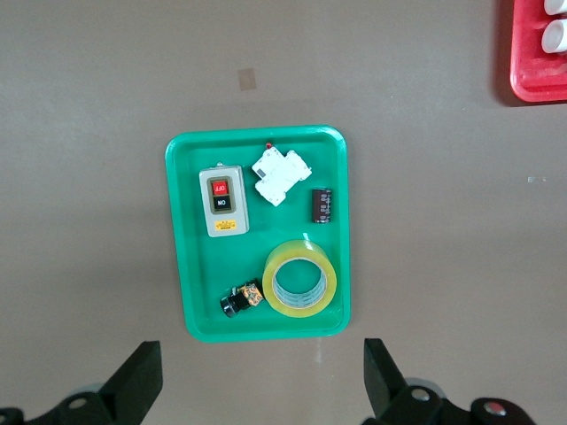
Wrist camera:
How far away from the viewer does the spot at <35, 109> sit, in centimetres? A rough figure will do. 51 centimetres
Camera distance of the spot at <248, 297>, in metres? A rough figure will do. 0.54 metres
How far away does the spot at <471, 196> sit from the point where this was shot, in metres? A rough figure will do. 0.54 metres
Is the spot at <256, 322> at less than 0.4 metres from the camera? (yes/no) no
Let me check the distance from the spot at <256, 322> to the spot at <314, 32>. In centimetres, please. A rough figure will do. 46 centimetres
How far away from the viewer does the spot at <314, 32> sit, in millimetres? 490 millimetres
